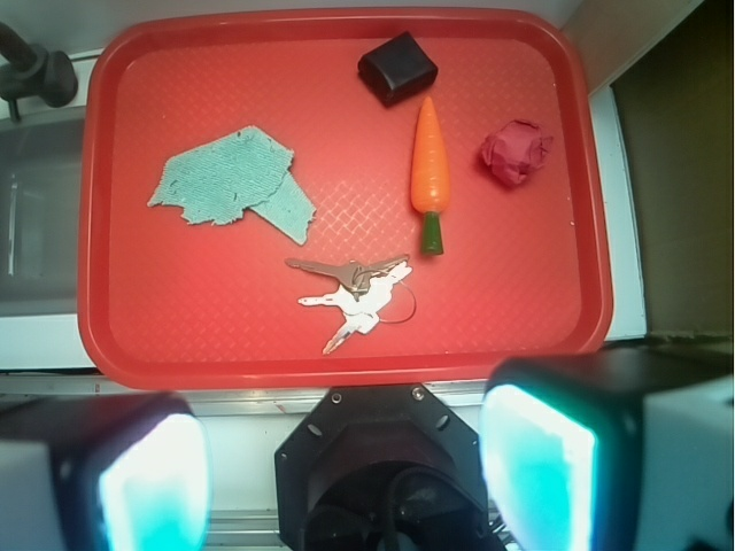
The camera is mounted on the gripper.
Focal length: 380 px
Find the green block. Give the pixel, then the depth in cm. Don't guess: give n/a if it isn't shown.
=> n/a
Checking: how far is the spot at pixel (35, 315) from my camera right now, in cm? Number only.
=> 28.6
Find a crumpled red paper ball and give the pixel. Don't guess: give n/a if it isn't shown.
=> (515, 152)
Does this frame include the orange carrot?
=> yep
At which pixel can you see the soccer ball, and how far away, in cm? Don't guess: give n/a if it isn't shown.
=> n/a
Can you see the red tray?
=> yep
